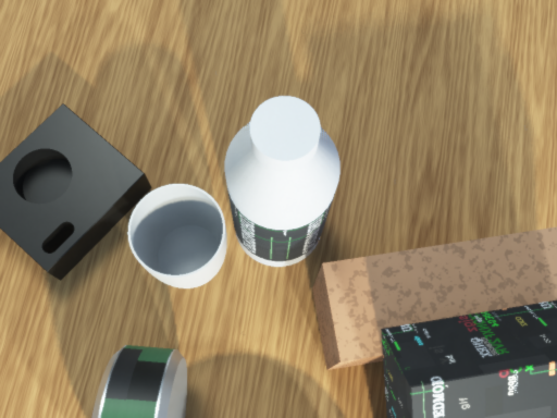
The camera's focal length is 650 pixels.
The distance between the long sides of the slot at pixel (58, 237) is 0.010 m.
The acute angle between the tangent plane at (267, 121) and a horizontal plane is 0°.
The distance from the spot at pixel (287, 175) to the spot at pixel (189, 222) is 0.139 m.
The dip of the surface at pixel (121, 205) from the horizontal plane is 89°.
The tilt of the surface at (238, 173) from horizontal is 63°.
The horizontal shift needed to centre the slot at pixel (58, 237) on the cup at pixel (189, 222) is 0.075 m.
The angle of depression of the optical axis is 73°.
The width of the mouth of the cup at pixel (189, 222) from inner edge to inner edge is 0.050 m.
